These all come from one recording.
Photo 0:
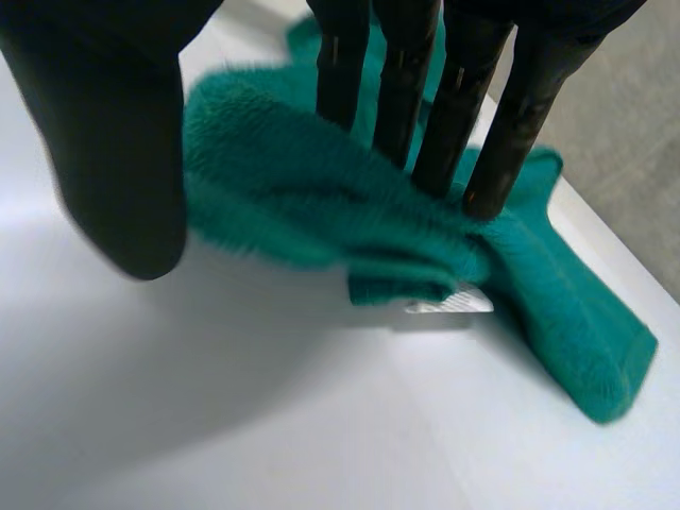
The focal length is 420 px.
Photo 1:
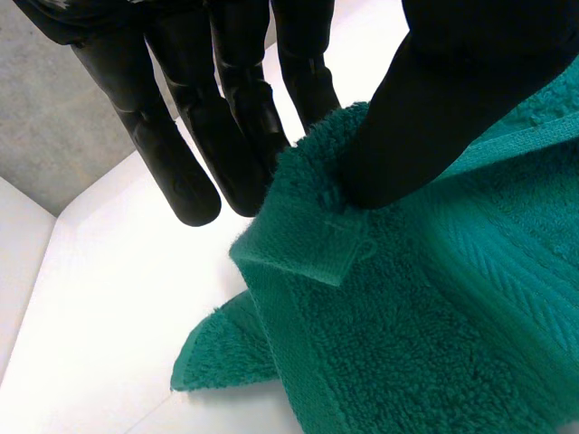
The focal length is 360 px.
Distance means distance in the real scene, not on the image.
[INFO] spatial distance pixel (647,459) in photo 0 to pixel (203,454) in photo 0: 305 millimeters
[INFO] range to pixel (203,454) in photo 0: 175 millimeters
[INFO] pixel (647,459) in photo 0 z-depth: 292 millimeters
